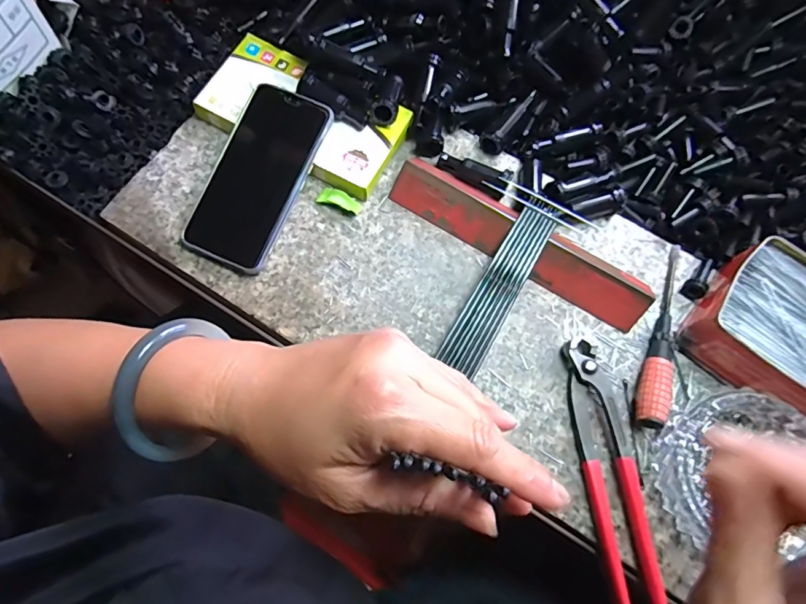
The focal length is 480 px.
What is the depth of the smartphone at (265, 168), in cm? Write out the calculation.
Opposite edges: (297, 93), (215, 262)
True size across the view: about 15.7 cm
Size in pixels = sqrt((297 - 215)^2 + (262 - 93)^2) = 188 px
Distance = focal length * true size / size in pixels = 480 * 15.7 / 188 = 40.1 cm
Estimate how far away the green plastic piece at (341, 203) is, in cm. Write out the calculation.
Opposite edges: (319, 193), (362, 210)
True size across the view: about 4.0 cm
Size in pixels = sqrt((362 - 319)^2 + (210 - 193)^2) = 46 px
Distance = focal length * true size / size in pixels = 480 * 4.0 / 46 = 41.7 cm
